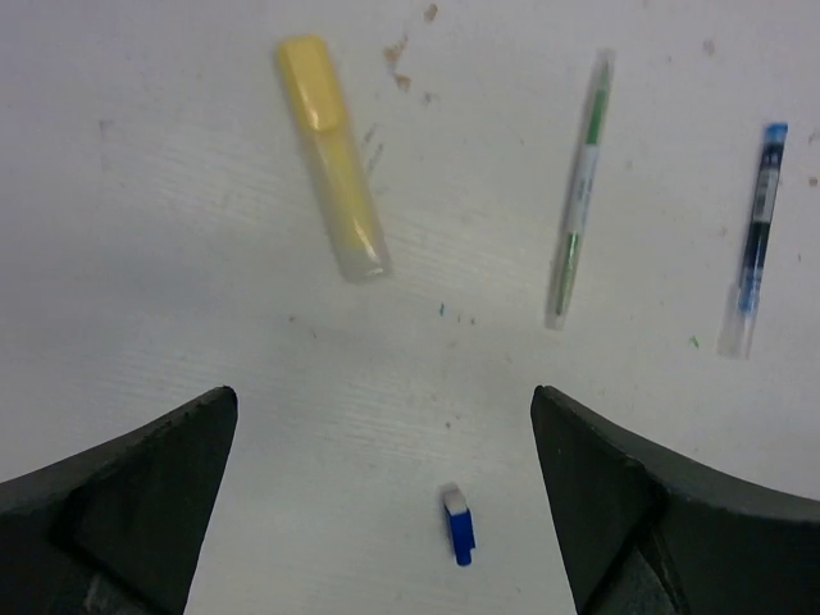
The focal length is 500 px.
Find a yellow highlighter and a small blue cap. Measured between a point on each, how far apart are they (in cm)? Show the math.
Yellow highlighter: at (335, 154), depth: about 24.2 cm
Small blue cap: at (458, 523), depth: about 26.9 cm
Offset across the image: about 20.1 cm
Depth offset = 26.9 - 24.2 = 2.7 cm
Straight-line distance = sqrt(offset across the image^2 + depth offset^2) = sqrt(20.1^2 + 2.7^2) = 20.3 cm
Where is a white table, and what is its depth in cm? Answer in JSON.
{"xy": [155, 322], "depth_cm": 24.0}
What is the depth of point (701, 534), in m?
0.066
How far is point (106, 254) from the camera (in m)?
0.233
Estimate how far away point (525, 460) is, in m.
0.287
